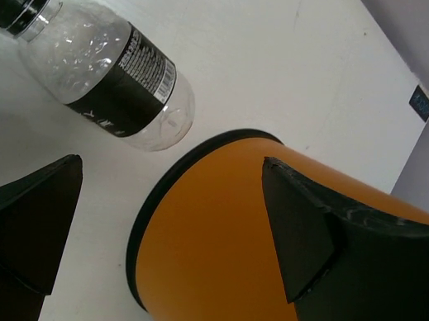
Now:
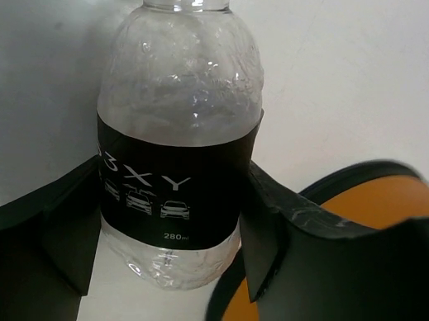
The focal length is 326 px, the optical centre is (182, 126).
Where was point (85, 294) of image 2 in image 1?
on the gripper
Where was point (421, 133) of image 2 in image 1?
[275, 109]
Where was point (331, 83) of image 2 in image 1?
[200, 69]
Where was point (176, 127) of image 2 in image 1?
[81, 71]
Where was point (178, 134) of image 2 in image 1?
[82, 76]
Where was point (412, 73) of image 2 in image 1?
[258, 64]
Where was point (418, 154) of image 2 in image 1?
[277, 126]
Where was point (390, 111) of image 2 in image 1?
[248, 92]
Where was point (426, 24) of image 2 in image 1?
[261, 31]
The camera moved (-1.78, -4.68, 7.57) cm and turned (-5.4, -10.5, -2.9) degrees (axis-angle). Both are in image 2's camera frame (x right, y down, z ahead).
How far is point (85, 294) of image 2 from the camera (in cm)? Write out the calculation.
In image 1: it moves with the camera, so can't triangulate
Depth by eye ≈ 11.9 cm
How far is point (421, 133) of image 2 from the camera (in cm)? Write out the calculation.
In image 1: (275, 109)
Lens distortion: small
Corrected for the turn = (275, 109) rotated by (5.4, 10.5, 2.9) degrees = (347, 82)
Parallax in x = 347 - 421 = -74 px
Pixels from centre = 347 - 182 = 165 px
Depth = (focal length · move right - pixels from centre · move ahead) / parallax = (326 · (-1.78) - 165 · 7.57) / (-74) = (-580.28 - 1249.05) / (-74) = -1829.33 / (-74) = 24.7 cm
